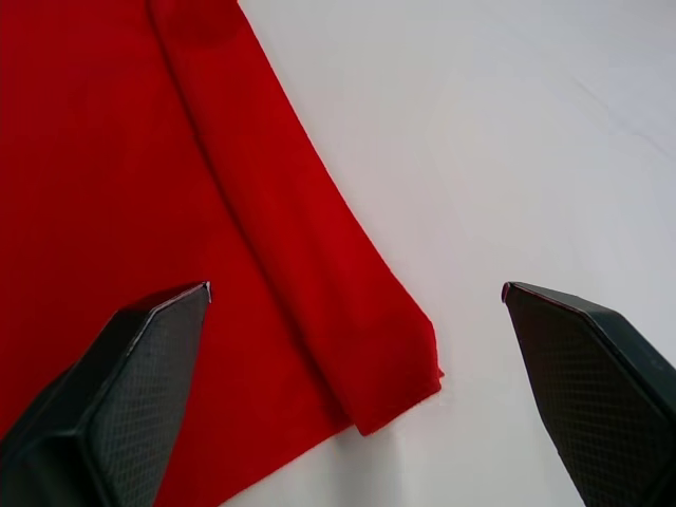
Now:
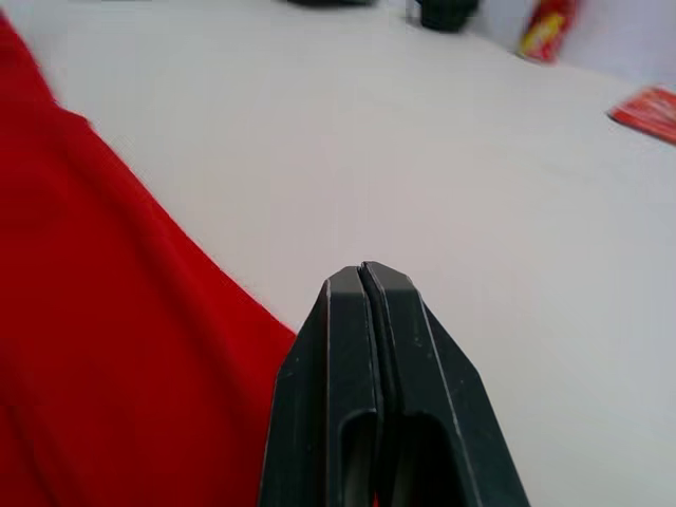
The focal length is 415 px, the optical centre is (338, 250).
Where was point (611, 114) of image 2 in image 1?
out of view
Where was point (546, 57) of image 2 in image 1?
out of view
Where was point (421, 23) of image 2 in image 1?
out of view
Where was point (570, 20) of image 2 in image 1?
out of view
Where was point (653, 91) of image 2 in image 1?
out of view
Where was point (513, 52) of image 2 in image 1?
out of view
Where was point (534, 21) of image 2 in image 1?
out of view
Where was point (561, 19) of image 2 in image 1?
out of view
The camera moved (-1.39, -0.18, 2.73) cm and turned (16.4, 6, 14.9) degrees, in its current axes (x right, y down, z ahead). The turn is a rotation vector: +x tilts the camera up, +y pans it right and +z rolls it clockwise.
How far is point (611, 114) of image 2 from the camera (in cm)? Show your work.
Match in image 1: out of view, so can't triangulate
Depth by eye ≈ 42.4 cm
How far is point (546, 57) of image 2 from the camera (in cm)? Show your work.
Match in image 1: out of view, so can't triangulate
Depth by eye ≈ 54.5 cm
